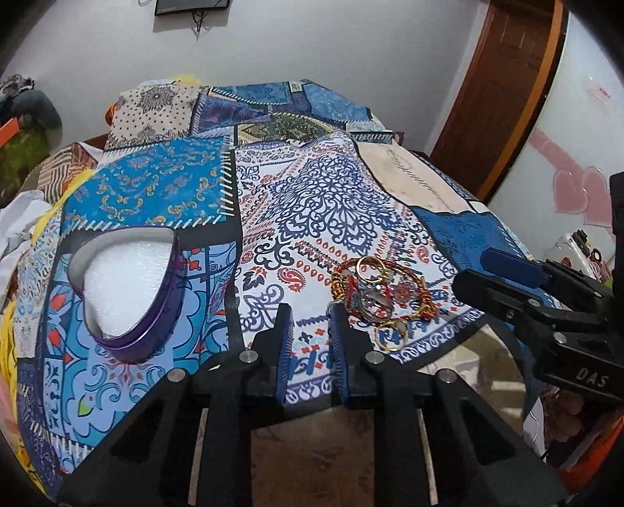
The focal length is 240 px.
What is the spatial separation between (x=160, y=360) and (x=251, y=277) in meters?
0.086

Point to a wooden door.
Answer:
[503, 78]

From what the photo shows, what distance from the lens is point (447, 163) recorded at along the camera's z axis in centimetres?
174.1

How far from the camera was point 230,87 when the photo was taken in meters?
0.574

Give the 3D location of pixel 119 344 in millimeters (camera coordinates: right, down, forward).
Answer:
(-112, 54, 97)

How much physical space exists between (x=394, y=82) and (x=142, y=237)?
1876 mm

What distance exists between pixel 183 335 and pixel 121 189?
194 mm

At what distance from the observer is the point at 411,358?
109 millimetres

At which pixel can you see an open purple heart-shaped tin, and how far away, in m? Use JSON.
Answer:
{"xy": [129, 284], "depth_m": 0.128}

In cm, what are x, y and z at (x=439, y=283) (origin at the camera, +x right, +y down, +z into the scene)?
(9.3, 2.3, 15.7)

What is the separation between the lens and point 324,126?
1.561 ft

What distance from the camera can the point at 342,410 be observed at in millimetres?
86

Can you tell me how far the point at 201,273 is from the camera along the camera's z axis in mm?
174

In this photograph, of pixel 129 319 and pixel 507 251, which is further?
pixel 507 251

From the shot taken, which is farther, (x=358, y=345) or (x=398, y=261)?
(x=398, y=261)

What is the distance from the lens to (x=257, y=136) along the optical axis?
38.3cm

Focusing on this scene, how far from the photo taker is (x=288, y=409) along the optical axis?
3.34 inches

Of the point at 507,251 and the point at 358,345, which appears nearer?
the point at 358,345

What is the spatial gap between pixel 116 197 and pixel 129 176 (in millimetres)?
42
